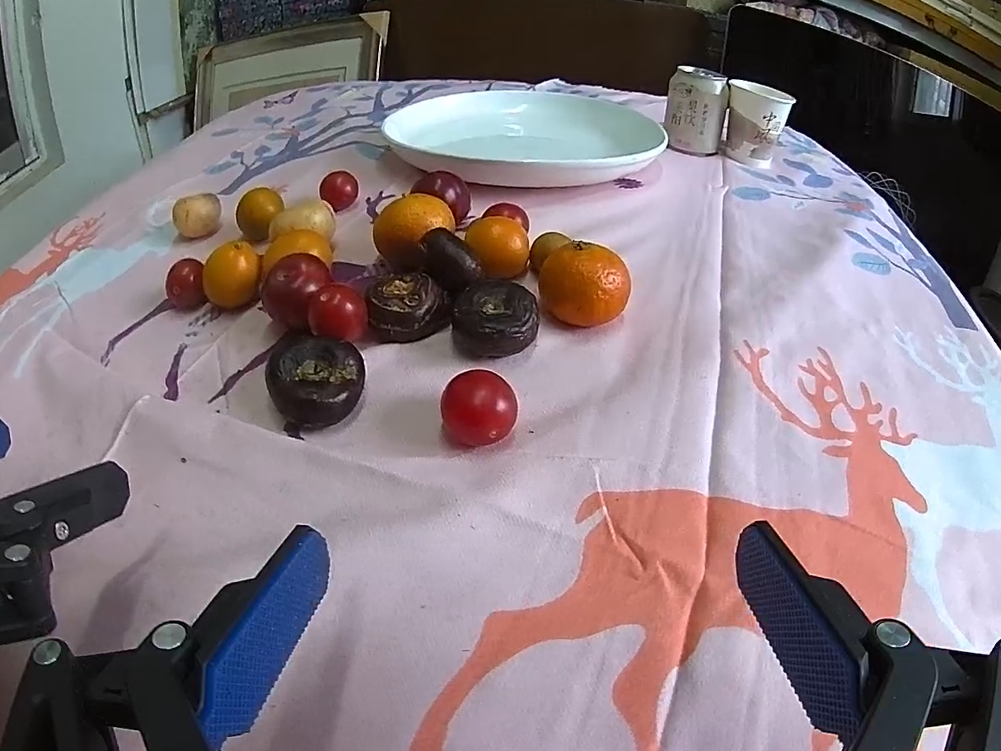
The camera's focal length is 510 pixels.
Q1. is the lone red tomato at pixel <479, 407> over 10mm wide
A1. yes

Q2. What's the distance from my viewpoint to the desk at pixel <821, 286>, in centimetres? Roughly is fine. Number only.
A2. 29

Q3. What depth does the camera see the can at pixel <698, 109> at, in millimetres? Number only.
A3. 439

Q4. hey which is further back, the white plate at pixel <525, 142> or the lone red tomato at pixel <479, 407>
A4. white plate

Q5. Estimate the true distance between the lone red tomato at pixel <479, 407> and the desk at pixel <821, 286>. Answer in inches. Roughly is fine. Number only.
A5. 10

